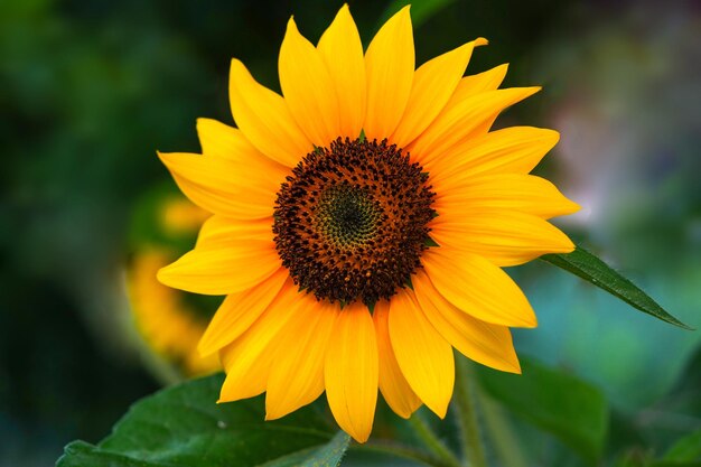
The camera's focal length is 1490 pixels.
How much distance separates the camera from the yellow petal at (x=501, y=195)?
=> 0.542 meters
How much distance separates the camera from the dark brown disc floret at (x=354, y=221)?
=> 0.593 meters
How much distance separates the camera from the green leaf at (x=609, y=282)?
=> 0.514 meters
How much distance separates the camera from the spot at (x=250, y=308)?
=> 0.572 meters
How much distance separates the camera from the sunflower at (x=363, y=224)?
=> 0.588 meters
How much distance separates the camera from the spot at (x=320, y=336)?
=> 0.564 meters
